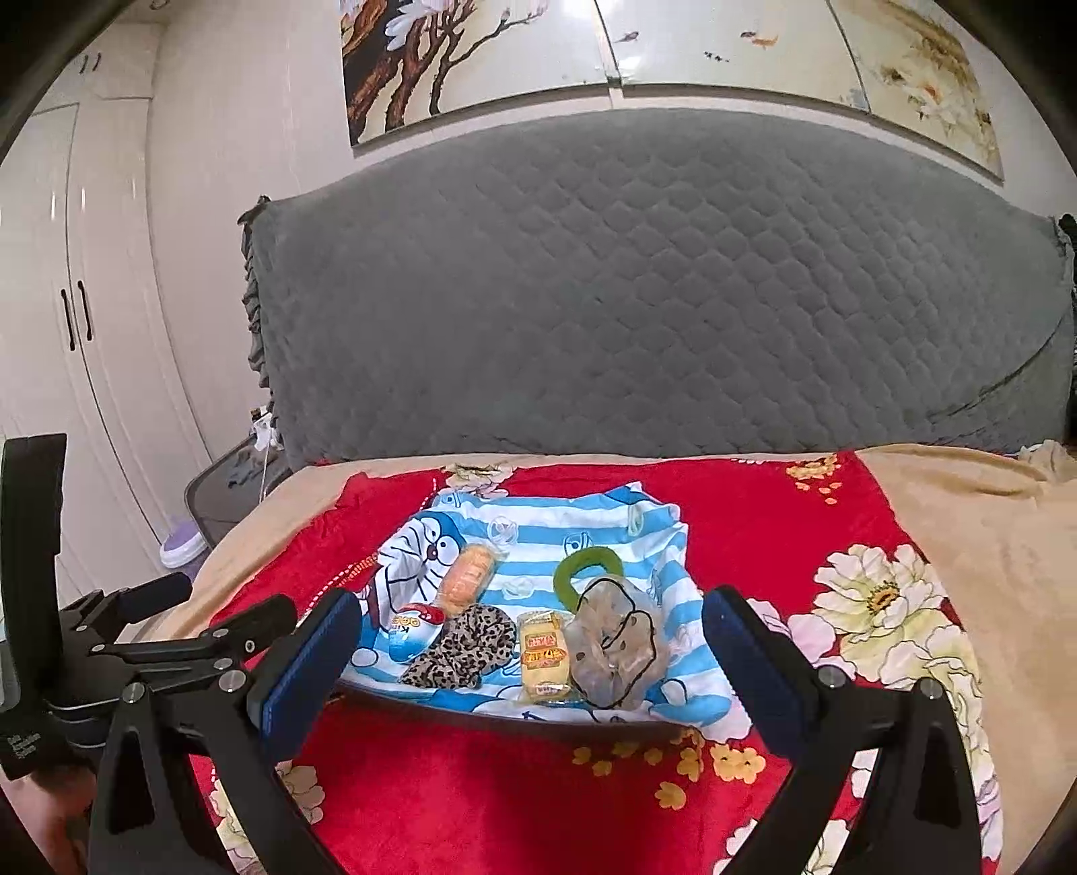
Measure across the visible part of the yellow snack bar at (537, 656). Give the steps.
Physical span ≈ 4.0 cm
Edge pixels: (519, 658), (569, 655)
Span in the image = √((569 − 519)² + (658 − 655)²) = 50 px
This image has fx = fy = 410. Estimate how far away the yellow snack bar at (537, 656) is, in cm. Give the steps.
Distance = focal length × physical span ÷ span in the image = 410 × 4.0 ÷ 50 = 32.8 cm
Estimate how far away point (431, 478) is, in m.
0.628
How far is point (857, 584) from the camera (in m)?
0.295
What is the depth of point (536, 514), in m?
0.459
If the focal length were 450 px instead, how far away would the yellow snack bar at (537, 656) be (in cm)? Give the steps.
Distance = focal length × physical span ÷ span in the image = 450 × 4.0 ÷ 50 = 36.0 cm
